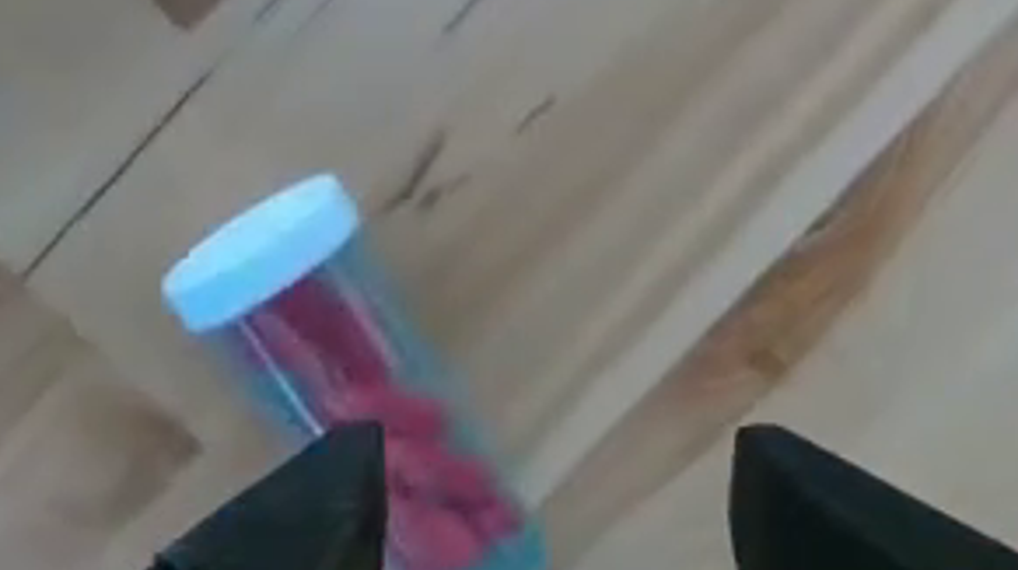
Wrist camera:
Determine the length of the white cap @ (295, 232). [cm] Tell me briefly.
=> It comes to about 2.8 cm.
Estimate depth: the white cap @ (295, 232). [cm] Tell me briefly.
=> 14.7 cm or so.
